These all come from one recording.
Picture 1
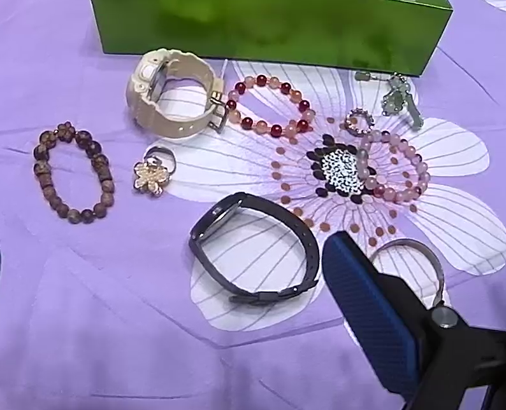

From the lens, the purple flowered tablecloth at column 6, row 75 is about 258 mm away.
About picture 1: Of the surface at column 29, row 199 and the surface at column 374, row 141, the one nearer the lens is the surface at column 29, row 199.
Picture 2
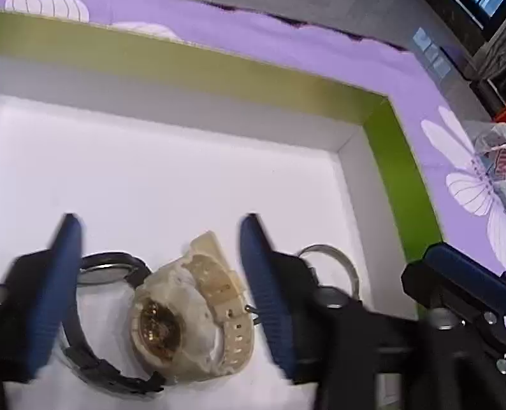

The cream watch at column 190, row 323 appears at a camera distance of 156 mm.
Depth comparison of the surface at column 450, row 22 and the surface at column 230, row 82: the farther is the surface at column 450, row 22.
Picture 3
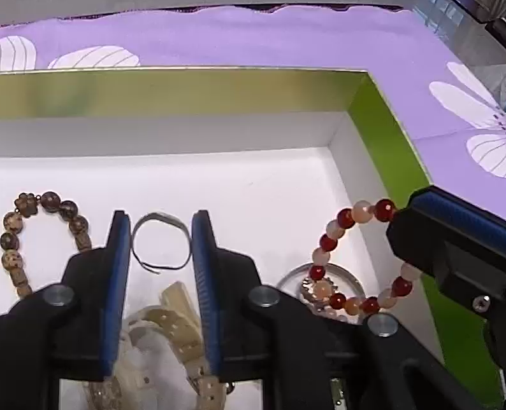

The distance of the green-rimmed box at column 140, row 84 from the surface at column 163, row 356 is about 141 mm.
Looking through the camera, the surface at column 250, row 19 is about 357 mm away.
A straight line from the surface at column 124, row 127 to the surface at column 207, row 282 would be 149 mm long.
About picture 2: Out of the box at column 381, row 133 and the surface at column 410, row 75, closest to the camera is the box at column 381, row 133.
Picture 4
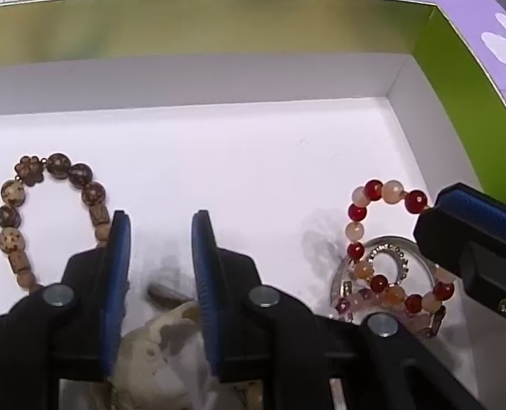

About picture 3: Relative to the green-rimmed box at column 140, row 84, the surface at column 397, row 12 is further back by 265 mm.
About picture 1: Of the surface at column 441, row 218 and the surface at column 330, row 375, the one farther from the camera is the surface at column 441, row 218.
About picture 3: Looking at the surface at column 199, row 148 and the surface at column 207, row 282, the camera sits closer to the surface at column 207, row 282.
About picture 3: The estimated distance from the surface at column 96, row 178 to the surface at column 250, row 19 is 235 mm.
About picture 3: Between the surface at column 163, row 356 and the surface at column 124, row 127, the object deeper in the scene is the surface at column 124, row 127.
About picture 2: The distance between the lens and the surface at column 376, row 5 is 1856 mm.
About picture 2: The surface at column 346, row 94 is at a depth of 262 mm.
